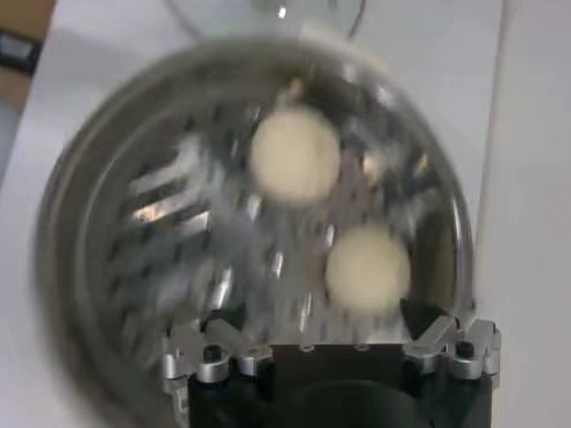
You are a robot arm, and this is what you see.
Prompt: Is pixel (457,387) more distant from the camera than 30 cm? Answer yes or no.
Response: no

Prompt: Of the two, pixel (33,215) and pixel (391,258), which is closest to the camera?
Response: pixel (391,258)

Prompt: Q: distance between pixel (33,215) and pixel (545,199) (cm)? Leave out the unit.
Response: 66.2

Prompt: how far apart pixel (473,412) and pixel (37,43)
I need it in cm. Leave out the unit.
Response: 135.9

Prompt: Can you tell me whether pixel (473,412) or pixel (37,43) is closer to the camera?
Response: pixel (473,412)

